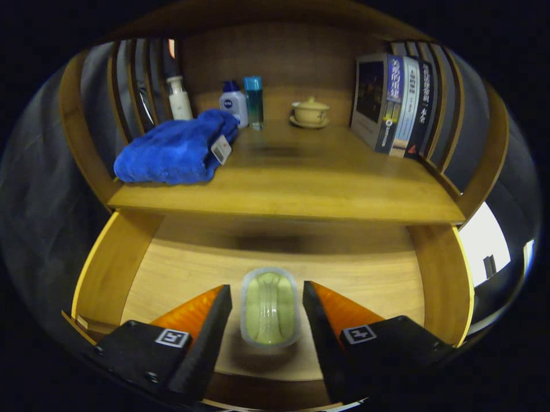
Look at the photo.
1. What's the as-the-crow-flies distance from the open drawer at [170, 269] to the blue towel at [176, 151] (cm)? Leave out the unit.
22.3
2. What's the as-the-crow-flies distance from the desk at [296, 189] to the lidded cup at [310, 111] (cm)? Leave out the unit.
26.1
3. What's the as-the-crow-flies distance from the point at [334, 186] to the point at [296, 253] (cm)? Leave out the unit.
14.2
